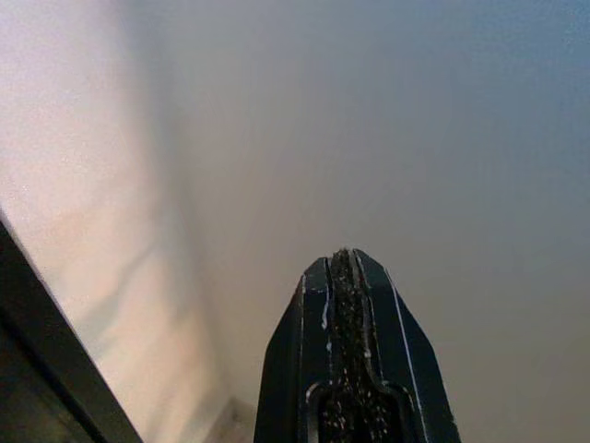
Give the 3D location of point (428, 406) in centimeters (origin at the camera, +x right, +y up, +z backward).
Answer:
(2.2, -3.1, -6.2)

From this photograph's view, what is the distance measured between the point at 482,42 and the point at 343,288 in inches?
10.24

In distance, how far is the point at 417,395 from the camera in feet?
0.208

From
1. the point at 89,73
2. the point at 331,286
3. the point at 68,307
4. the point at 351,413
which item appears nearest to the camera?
the point at 351,413

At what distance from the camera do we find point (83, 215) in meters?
0.358

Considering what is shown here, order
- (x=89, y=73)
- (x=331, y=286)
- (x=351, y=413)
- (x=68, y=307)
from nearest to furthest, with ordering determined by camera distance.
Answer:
(x=351, y=413)
(x=331, y=286)
(x=89, y=73)
(x=68, y=307)

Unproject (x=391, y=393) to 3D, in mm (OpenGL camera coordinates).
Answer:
(16, -29, -64)

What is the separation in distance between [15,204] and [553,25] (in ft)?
1.343

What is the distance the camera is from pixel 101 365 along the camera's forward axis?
0.472 metres

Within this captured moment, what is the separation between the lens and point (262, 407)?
68 millimetres

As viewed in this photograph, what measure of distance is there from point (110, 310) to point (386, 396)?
45.7 centimetres

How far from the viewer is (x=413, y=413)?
6.1 centimetres

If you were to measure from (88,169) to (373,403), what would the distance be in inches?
13.98

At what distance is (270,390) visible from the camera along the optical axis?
6.9 centimetres

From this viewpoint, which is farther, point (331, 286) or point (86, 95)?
point (86, 95)

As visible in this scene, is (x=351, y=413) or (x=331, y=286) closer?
(x=351, y=413)

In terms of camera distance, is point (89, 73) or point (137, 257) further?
point (137, 257)

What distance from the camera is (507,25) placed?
25.4cm

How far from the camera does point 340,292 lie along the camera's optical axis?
0.275 ft

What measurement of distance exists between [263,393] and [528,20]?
0.290 metres

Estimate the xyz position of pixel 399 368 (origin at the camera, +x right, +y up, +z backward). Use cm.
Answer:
(1.8, -2.7, -6.7)

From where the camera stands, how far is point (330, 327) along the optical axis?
0.250 feet

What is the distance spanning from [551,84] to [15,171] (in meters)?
0.398
